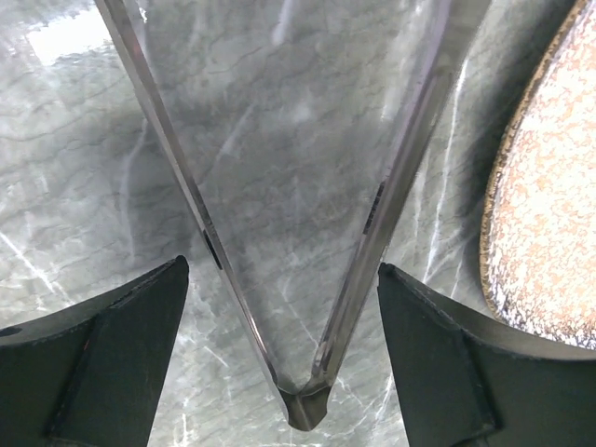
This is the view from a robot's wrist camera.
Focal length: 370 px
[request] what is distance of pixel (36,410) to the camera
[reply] Approx. 6.6 cm
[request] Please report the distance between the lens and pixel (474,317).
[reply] Approx. 9.0 cm
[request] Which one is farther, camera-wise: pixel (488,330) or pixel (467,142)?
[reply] Pixel (467,142)
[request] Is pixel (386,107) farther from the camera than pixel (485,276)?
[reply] No
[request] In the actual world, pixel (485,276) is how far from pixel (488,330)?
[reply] Approx. 10.4 cm
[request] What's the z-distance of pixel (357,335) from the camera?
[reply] Approx. 20.7 cm
